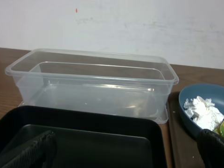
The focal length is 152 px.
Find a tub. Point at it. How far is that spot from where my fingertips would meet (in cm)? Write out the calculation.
Where the fingertips would meet: pixel (124, 137), depth ≈ 9.5 cm
Tub: pixel (93, 79), depth ≈ 27.3 cm
Ahead = object depth − fingertip depth = 27.3 − 9.5 = 17.8 cm
Right of the fingertips ≈ -5.8 cm
Down from the fingertips ≈ -4.3 cm
Total distance = √(ahead² + right² + down²) = √(17.8² + (-5.8)² + (-4.3)²) = 19.2 cm
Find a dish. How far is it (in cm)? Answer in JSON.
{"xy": [209, 93], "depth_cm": 39.4}
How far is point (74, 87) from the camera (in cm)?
28.5
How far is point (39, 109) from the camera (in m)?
0.279
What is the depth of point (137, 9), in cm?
52.6
